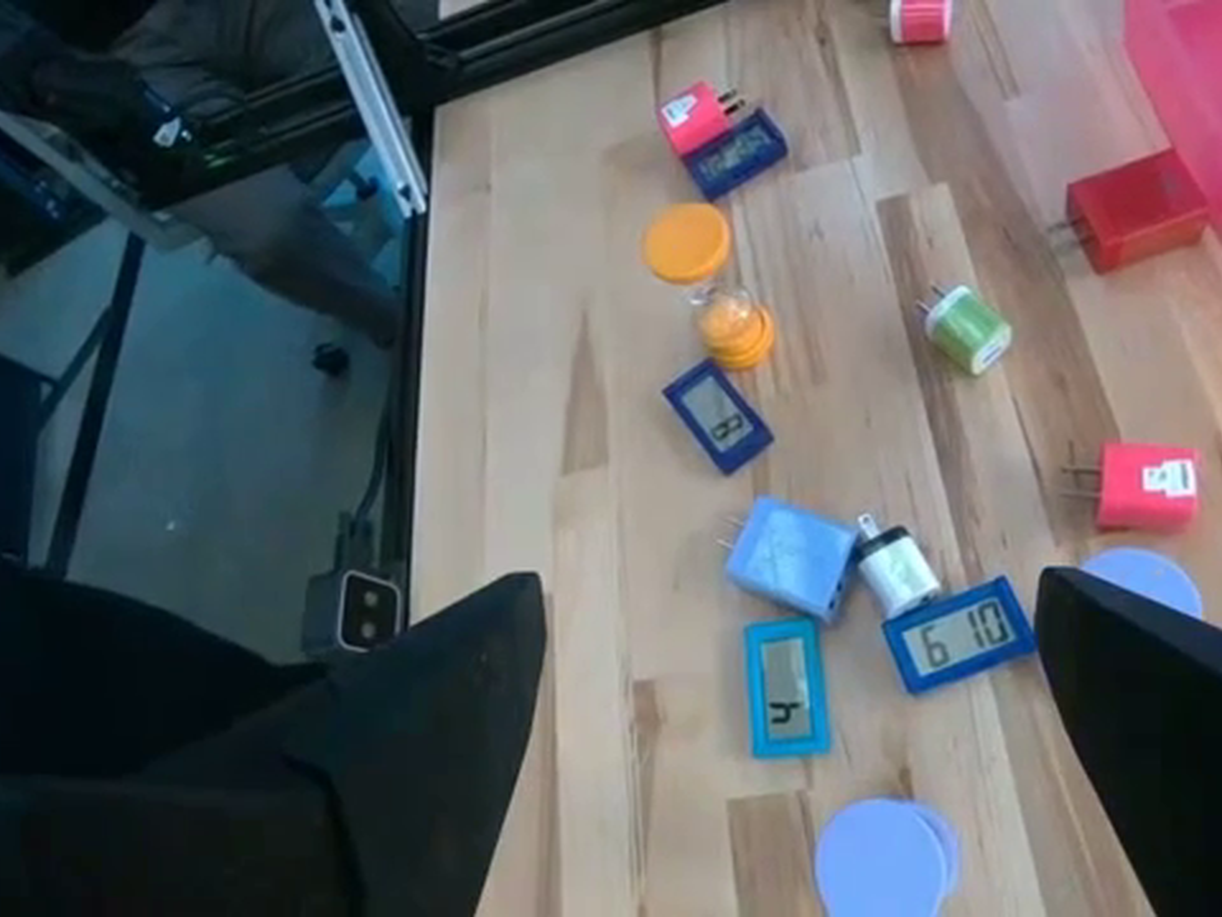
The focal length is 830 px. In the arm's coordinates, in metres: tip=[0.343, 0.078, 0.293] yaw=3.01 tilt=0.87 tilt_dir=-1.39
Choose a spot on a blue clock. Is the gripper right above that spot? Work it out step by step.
Blue clock: at (953, 632)
Going straight down, the gripper lands at: (985, 780)
Error right in the image ≈ -0.005 m
Error up in the image ≈ 0.064 m
Image right, in the arm's axes = (cos(yaw), sin(yaw)) = (cos(3.01), sin(3.01)) = (-0.991, 0.131)
Image up, in the arm's axes = (-sin(yaw), cos(yaw)) = (-0.131, -0.991)
Move = error right · image right + error up · image up = -0.005 · (-0.991, 0.131) + 0.064 · (-0.131, -0.991) = (-0.003, -0.064) m
New position = tip + move = (0.343, 0.078) + (-0.003, -0.064) = (0.340, 0.014) m
Distance to move = √((-0.003)² + (-0.064)²) = 0.064 m
Lined up (within 0.02 m)? 0.064 ≥ 0.02, so no
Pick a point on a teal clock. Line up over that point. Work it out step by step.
Teal clock: at (787, 686)
Going straight down, the gripper lands at: (985, 780)
Error right in the image ≈ -0.084 m
Error up in the image ≈ 0.043 m
Image right, in the arm's axes = (cos(yaw), sin(yaw)) = (cos(3.01), sin(3.01)) = (-0.991, 0.131)
Image up, in the arm's axes = (-sin(yaw), cos(yaw)) = (-0.131, -0.991)
Move = error right · image right + error up · image up = -0.084 · (-0.991, 0.131) + 0.043 · (-0.131, -0.991) = (0.078, -0.054) m
New position = tip + move = (0.343, 0.078) + (0.078, -0.054) = (0.421, 0.024) m
Distance to move = √(0.078² + (-0.054)²) = 0.095 m
Lined up before moving (within 0.02 m)? 0.095 ≥ 0.02, so no
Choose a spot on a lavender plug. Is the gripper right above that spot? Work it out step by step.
Lavender plug: at (787, 551)
Going straight down, the gripper lands at: (985, 780)
Error right in the image ≈ -0.077 m
Error up in the image ≈ 0.105 m
Image right, in the arm's axes = (cos(yaw), sin(yaw)) = (cos(3.01), sin(3.01)) = (-0.991, 0.131)
Image up, in the arm's axes = (-sin(yaw), cos(yaw)) = (-0.131, -0.991)
Move = error right · image right + error up · image up = -0.077 · (-0.991, 0.131) + 0.105 · (-0.131, -0.991) = (0.063, -0.114) m
New position = tip + move = (0.343, 0.078) + (0.063, -0.114) = (0.406, -0.036) m
Distance to move = √(0.063² + (-0.114)²) = 0.130 m
Lined up (within 0.02 m)? 0.130 ≥ 0.02, so no
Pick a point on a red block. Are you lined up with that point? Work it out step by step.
Red block: at (1141, 207)
Going straight down, the gripper lands at: (985, 780)
Error right in the image ≈ 0.115 m
Error up in the image ≈ 0.268 m
Image right, in the arm's axes = (cos(yaw), sin(yaw)) = (cos(3.01), sin(3.01)) = (-0.991, 0.131)
Image up, in the arm's axes = (-sin(yaw), cos(yaw)) = (-0.131, -0.991)
Move = error right · image right + error up · image up = 0.115 · (-0.991, 0.131) + 0.268 · (-0.131, -0.991) = (-0.149, -0.251) m
New position = tip + move = (0.343, 0.078) + (-0.149, -0.251) = (0.194, -0.173) m
Distance to move = √((-0.149)² + (-0.251)²) = 0.292 m
Lined up (within 0.02 m)? 0.292 ≥ 0.02, so no
